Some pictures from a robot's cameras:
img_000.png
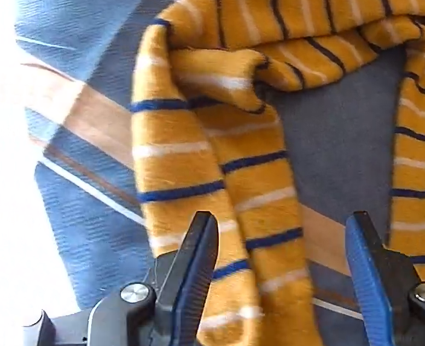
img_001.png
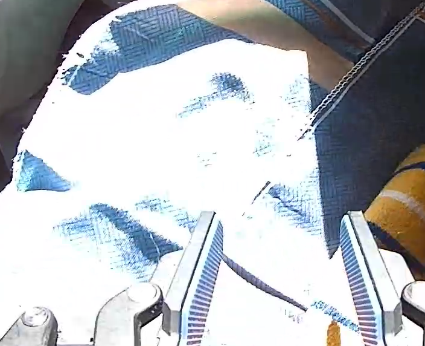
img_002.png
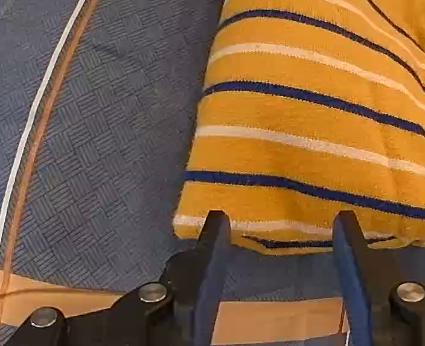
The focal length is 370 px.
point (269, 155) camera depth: 0.17 metres
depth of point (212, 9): 0.24 metres
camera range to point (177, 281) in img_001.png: 0.09 metres
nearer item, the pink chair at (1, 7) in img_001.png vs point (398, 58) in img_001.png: point (398, 58) in img_001.png
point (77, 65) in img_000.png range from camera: 0.18 metres
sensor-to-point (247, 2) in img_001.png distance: 0.18 metres
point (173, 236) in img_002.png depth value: 0.21 metres
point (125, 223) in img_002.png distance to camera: 0.20 metres
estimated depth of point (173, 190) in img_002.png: 0.22 metres
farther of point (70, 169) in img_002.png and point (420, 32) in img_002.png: point (420, 32) in img_002.png
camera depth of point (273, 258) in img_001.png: 0.15 metres
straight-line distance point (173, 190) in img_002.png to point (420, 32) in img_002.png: 0.23 metres
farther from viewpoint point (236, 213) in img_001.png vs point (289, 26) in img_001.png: point (289, 26) in img_001.png
